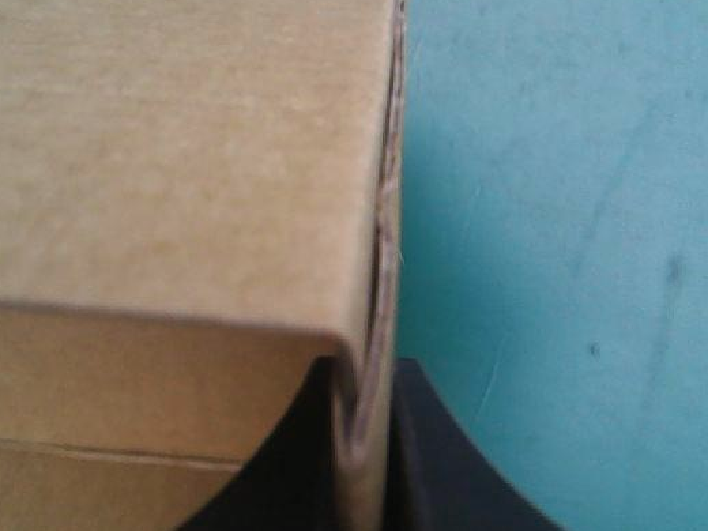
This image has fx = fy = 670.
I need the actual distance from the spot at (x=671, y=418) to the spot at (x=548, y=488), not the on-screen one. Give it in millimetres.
48mm
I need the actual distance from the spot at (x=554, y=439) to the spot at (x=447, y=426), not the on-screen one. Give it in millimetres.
155mm
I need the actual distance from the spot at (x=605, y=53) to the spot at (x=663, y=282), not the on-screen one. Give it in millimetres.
78mm
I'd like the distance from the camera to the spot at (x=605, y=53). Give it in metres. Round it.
0.22m
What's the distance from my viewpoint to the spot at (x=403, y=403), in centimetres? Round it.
10cm
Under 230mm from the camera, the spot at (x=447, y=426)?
Yes
